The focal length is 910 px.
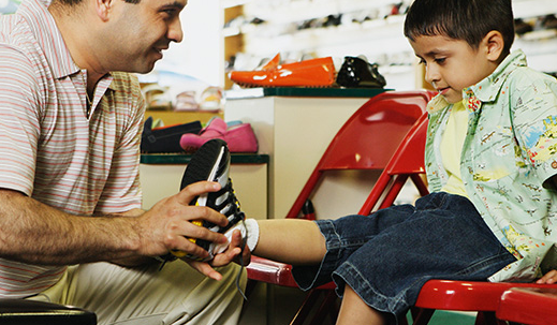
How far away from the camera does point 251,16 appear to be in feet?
26.5

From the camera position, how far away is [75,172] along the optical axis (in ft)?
6.08

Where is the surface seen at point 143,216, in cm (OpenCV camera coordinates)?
(-26, 10, 173)

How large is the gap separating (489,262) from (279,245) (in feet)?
1.40

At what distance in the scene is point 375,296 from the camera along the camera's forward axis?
171 cm

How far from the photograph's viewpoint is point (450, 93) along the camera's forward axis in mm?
2062

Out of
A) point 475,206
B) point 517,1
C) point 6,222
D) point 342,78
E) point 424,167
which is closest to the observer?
point 6,222

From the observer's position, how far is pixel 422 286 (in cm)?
167

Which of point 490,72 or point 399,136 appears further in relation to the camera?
point 399,136

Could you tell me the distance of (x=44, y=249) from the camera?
1613 mm

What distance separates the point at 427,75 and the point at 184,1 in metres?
0.61

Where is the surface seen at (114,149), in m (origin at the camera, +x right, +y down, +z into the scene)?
(-0.38, -0.03, 2.07)

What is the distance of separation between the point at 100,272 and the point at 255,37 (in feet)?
20.4

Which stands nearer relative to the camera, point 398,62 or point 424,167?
point 424,167

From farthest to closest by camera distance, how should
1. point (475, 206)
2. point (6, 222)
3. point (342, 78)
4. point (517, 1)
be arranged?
point (517, 1), point (342, 78), point (475, 206), point (6, 222)

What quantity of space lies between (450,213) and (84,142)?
2.56 ft

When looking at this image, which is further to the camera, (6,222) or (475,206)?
(475,206)

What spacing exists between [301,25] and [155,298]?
536 cm

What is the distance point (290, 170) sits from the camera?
106 inches

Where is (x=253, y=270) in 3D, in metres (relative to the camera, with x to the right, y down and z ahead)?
(-0.06, 0.26, 2.14)

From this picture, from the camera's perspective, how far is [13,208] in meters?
1.57

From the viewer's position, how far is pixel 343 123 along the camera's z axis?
269 cm

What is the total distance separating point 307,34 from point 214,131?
15.8 ft
